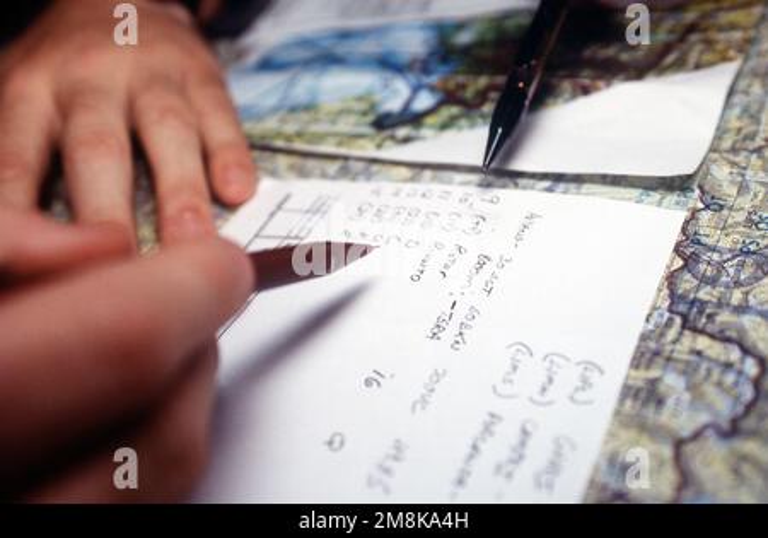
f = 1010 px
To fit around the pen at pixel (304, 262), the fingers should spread 11 mm.
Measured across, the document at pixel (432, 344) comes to 148 mm.
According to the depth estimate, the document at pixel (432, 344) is 322 mm from the camera.
